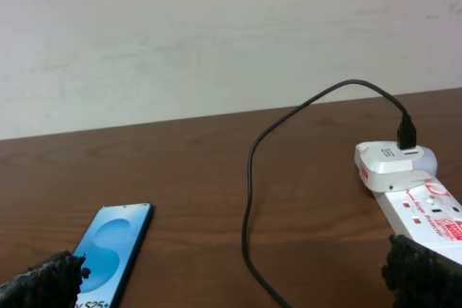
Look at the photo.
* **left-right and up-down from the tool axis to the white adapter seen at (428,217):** 19 centimeters right; 9 centimeters down
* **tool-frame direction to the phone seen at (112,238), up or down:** down
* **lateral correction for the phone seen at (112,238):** left
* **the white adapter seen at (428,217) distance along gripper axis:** 16 centimeters
